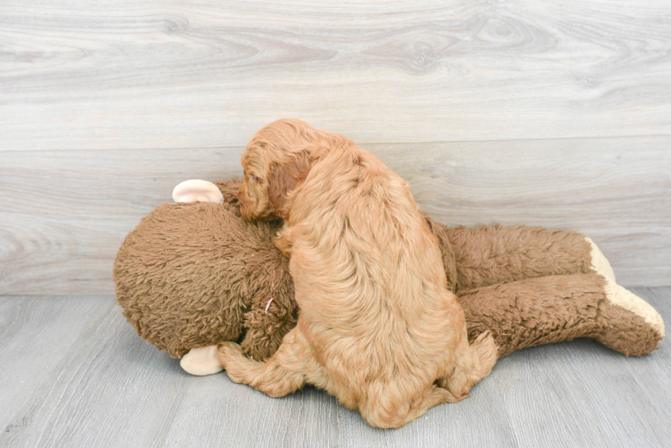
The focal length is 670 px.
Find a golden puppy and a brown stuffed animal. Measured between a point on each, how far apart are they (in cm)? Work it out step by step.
Golden puppy: pixel (356, 281), depth ≈ 71.1 cm
Brown stuffed animal: pixel (257, 302), depth ≈ 79.9 cm
Offset in the image plane ≈ 12.0 cm
Depth offset = 79.9 - 71.1 = 8.8 cm
Distance = sqrt(offset in the image plane^2 + depth offset^2) = sqrt(12.0^2 + 8.8^2) = 14.9 cm
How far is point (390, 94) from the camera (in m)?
0.898
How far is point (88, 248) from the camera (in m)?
0.996
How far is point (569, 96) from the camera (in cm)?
90.5
